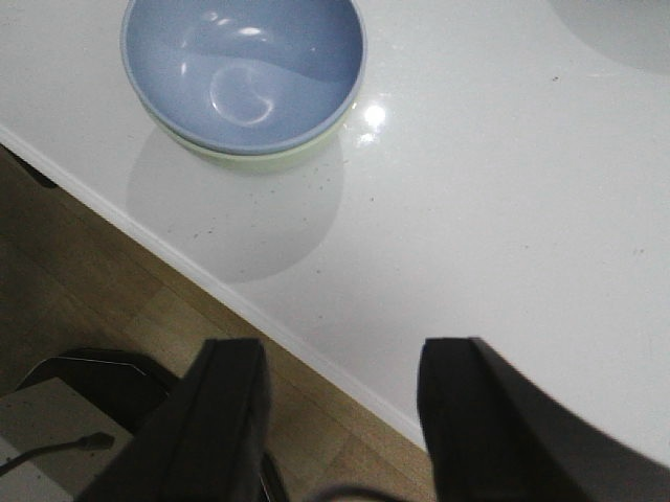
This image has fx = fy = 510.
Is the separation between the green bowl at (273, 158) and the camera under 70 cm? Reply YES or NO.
YES
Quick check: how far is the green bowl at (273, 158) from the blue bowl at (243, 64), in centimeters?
10.4 cm
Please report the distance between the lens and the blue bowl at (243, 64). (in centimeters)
35.4 cm
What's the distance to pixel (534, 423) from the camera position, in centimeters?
7.9 cm
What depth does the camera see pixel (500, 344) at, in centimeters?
31.6 cm
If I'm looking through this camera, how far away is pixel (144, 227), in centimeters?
32.9 cm
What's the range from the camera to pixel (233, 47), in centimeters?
35.0 cm
